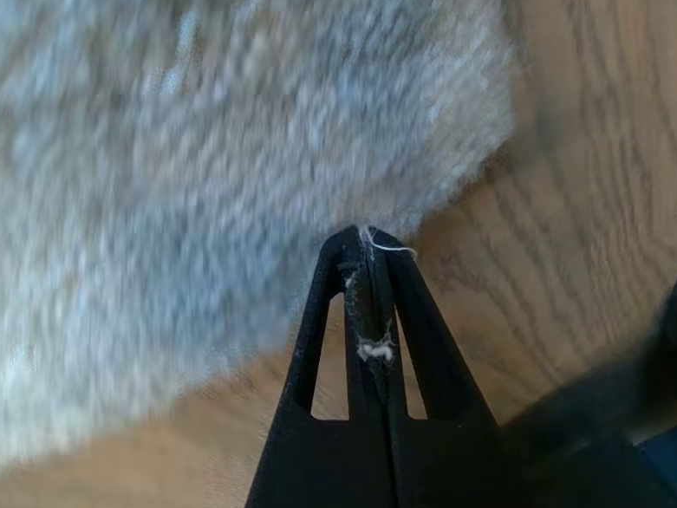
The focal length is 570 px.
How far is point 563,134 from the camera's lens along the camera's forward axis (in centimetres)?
19.6

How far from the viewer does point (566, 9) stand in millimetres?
157

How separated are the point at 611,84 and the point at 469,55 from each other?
0.07 meters

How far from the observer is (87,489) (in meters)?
0.24

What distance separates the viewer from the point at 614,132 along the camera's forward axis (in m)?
0.21

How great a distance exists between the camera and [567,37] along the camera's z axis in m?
0.16

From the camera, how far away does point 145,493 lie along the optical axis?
0.849ft

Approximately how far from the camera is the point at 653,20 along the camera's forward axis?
0.573ft

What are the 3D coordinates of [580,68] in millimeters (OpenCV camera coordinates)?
(73, -56, 175)

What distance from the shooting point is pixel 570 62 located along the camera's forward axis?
0.563 feet

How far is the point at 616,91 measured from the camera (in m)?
0.19

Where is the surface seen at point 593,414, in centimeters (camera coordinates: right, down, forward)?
(15.3, 9.7, 34.2)

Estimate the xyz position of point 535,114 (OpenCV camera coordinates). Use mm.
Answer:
(61, -43, 181)
